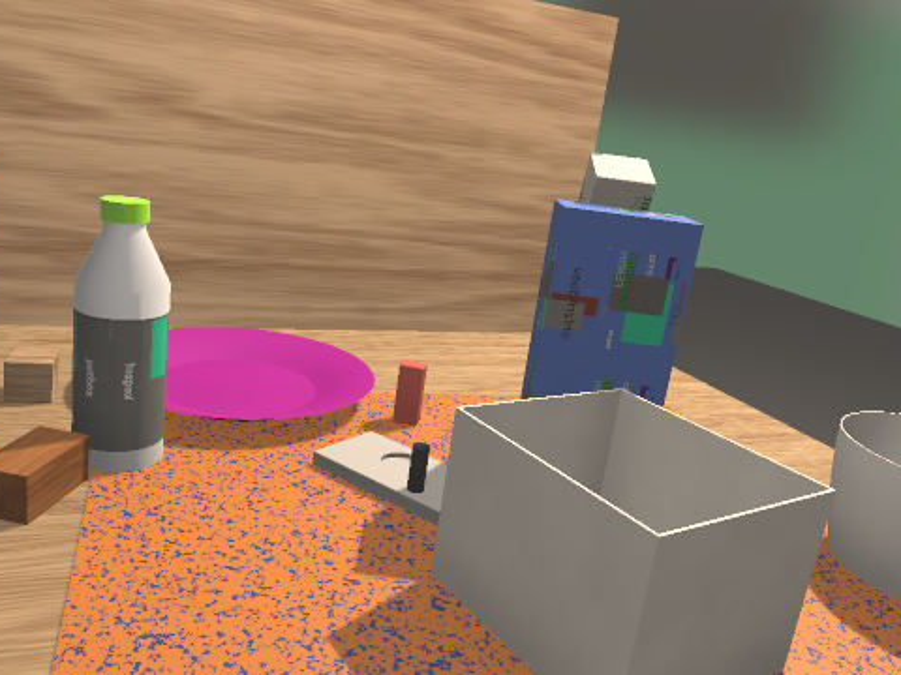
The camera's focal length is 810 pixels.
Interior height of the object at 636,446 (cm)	10
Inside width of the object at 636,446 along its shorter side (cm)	13
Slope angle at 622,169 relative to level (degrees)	20
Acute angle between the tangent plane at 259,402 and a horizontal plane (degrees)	0
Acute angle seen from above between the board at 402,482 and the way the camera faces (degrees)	56
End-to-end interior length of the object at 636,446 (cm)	14
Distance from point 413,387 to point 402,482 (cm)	13
